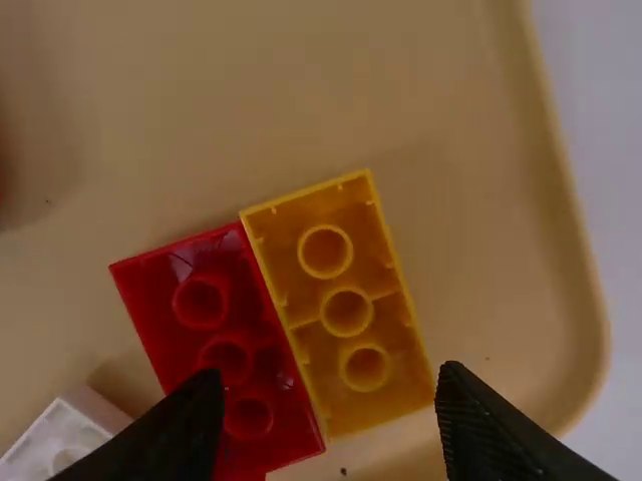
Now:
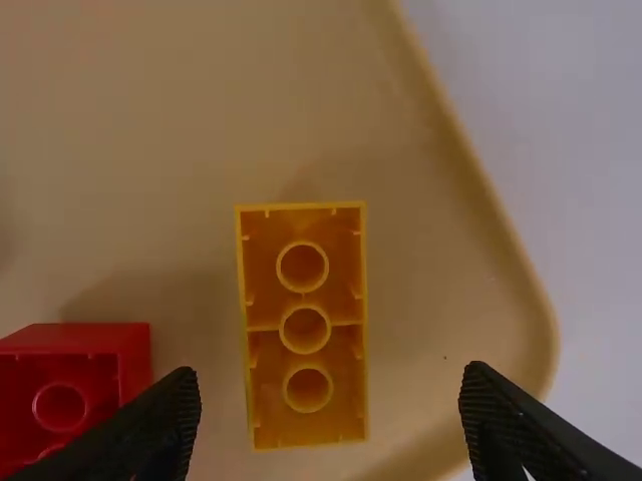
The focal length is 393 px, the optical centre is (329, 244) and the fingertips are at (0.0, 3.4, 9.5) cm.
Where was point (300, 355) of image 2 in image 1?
[349, 338]
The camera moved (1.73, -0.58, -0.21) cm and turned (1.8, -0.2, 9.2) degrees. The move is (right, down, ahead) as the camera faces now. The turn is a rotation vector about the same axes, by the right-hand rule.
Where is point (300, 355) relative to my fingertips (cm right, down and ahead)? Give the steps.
Match in image 1: (349, 338)
Lens distortion: small
With the camera's turn undone = (349, 338) rotated by (-1.8, 0.2, -9.2) degrees = (366, 347)
Parallax in x = 366 - 300 = 66 px
Pixels from centre = 366 - 329 = 37 px
Depth = (focal length * move right - pixels from centre * move ahead) / parallax = (393 * 1.73 - 37 * (-0.21)) / 66 = (679.89 - (-7.77)) / 66 = 687.66 / 66 = 10.4 cm
Right of the camera = (x - centre x) * depth / focal length = (300 - 329) * 10.4 / 393 = -0.8 cm
Down from the camera = (y - centre y) * depth / focal length = (355 - 244) * 10.4 / 393 = 2.9 cm
Offset = (right, down, depth) - fingertips = (-0.8, 2.9, 10.4) - (0.0, 3.4, 9.5) = (-0.8, -0.5, 0.9) cm
Is that point where the fingertips would close? maybe
